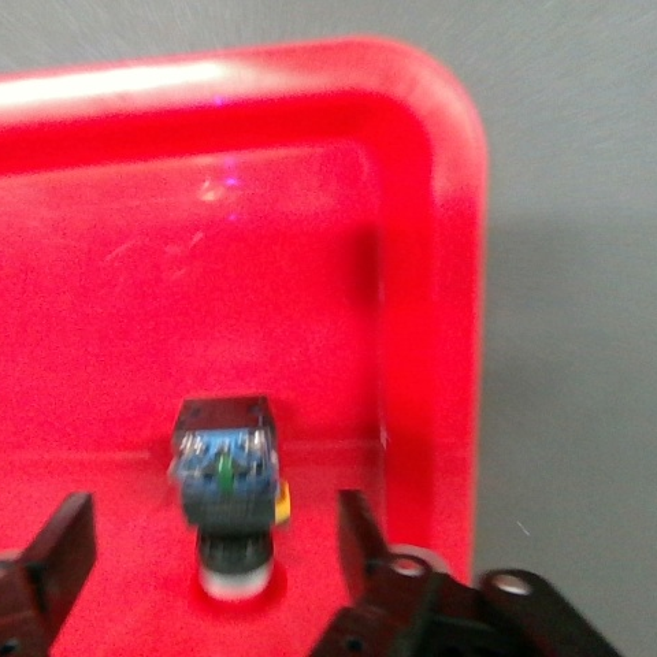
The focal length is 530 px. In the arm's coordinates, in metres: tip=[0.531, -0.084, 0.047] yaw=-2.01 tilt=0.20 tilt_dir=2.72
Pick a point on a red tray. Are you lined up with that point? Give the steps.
Red tray: pixel (59, 253)
Spot straight below the gripper: (220, 498)
Error right in the image ≈ -0.056 m
Error up in the image ≈ 0.081 m
Image right, in the arm's axes = (cos(yaw), sin(yaw)) = (cos(-2.01), sin(-2.01)) = (-0.425, -0.905)
Image up, in the arm's axes = (-sin(yaw), cos(yaw)) = (0.905, -0.425)
Move = error right · image right + error up · image up = -0.056 · (-0.425, -0.905) + 0.081 · (0.905, -0.425) = (0.097, 0.016) m
Goal = tip + move = (0.531, -0.084) + (0.097, 0.016) = (0.628, -0.068) m
Distance to move = √(0.097² + 0.016²) = 0.098 m
Lined up (within 0.02 m)? 0.098 ≥ 0.02, so no
